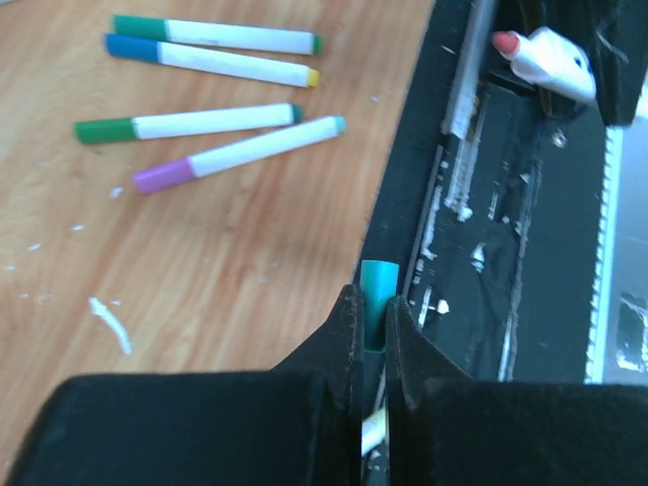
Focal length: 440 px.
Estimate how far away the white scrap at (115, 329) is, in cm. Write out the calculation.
Physical span: about 3.4 cm
Opposite edges: (91, 297), (132, 350)
Span in pixels = sqrt((132 - 91)^2 + (350 - 297)^2) = 67 px
Depth = focal length * physical span / span in pixels = 440 * 3.4 / 67 = 22.3 cm
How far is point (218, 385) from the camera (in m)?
0.03
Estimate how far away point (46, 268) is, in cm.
21.7
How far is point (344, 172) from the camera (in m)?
0.27
